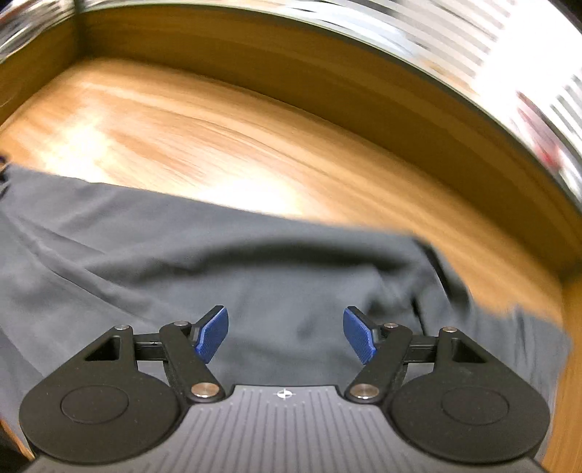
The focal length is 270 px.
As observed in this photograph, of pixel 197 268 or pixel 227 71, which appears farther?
pixel 227 71

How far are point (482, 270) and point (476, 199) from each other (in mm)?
117

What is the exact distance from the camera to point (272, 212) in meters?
0.287

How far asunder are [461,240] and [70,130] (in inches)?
25.34

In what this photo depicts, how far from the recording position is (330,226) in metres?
0.269

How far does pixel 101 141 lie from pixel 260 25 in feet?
0.934

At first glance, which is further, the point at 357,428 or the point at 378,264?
the point at 378,264

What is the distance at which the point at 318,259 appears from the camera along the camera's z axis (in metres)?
0.257

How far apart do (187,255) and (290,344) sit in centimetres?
12.5

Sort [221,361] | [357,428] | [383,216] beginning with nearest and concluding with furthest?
[357,428] → [221,361] → [383,216]

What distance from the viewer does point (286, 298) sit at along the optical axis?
24.1cm

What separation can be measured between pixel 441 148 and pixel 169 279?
1.227ft

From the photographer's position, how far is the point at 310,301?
0.243 meters

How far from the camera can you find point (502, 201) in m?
0.308

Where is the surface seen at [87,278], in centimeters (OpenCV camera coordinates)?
(-20.1, 3.0, 22.0)

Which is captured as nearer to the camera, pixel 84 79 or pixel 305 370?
pixel 305 370

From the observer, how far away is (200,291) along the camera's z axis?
0.233 meters

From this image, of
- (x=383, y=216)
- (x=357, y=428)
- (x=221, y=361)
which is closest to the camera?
(x=357, y=428)

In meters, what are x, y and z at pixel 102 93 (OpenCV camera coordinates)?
(-0.350, -0.298, 0.365)

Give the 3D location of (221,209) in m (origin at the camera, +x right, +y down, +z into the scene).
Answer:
(-0.065, -0.041, 0.274)

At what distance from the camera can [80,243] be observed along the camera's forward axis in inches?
9.17

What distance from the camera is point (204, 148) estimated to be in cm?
31.8

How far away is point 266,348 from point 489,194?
378 mm
